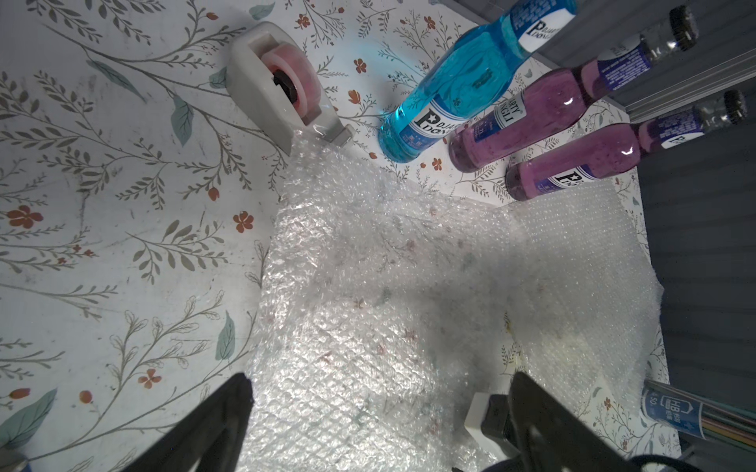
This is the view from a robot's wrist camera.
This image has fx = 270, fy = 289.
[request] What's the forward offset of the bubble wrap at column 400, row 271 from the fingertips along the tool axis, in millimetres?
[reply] Approximately 185mm.
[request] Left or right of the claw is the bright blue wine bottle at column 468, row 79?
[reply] Right.
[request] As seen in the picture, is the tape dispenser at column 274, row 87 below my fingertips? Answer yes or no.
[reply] No.
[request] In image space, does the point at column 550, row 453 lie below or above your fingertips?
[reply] Below.
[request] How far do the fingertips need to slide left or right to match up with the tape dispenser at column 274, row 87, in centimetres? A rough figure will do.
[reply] Left by 8cm.
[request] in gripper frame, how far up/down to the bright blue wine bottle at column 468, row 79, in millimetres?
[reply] Up by 96mm.
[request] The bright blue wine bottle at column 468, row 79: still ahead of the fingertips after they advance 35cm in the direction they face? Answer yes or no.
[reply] No.
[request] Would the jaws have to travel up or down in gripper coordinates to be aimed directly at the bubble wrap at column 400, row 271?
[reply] Down.
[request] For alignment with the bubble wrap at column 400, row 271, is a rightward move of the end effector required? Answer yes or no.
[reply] Yes.
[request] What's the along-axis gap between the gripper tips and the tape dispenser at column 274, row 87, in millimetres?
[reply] Approximately 177mm.
